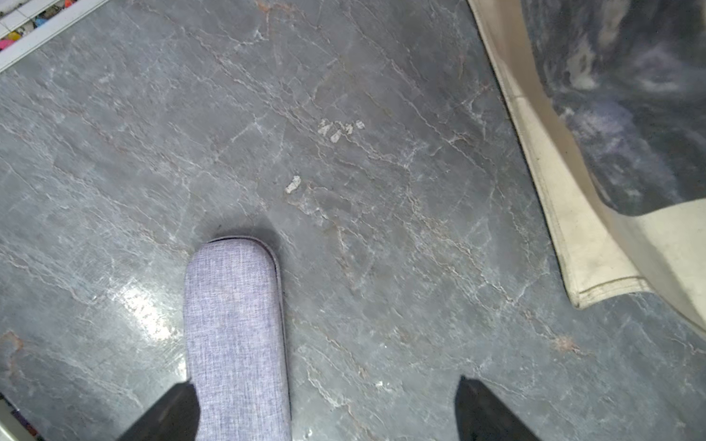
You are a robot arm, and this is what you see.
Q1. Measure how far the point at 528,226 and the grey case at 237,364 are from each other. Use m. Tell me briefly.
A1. Roughly 0.258 m in a straight line.

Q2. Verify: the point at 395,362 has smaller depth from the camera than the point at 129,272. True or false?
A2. False.

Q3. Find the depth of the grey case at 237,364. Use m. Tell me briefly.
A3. About 0.196 m from the camera.

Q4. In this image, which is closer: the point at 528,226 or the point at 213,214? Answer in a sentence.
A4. The point at 213,214 is closest.

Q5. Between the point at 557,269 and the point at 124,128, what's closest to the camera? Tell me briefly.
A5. Closer: the point at 124,128

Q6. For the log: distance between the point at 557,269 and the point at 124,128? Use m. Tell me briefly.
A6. About 0.365 m.

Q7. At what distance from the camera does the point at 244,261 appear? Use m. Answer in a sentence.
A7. It's about 0.197 m away.

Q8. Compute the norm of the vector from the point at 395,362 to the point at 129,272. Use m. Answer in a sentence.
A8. My estimate is 0.208 m.

